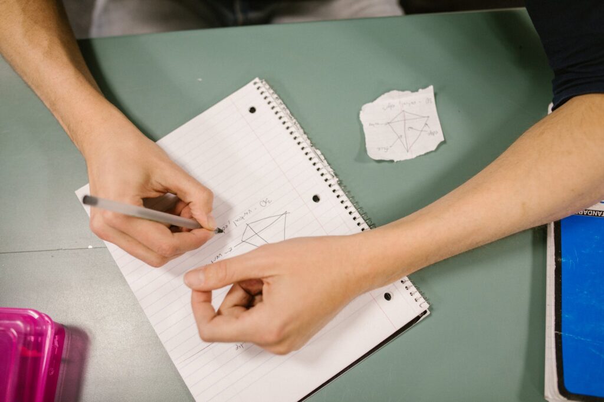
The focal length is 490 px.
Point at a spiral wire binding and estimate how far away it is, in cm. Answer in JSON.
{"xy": [325, 171], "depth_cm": 47.2}
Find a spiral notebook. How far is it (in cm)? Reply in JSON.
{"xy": [252, 218], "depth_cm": 46.1}
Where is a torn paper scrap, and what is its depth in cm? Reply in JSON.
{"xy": [401, 125], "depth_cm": 49.6}
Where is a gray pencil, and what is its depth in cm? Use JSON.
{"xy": [143, 212], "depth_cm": 38.9}
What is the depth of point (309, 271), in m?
0.386
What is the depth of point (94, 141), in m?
0.443
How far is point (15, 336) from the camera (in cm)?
42.8
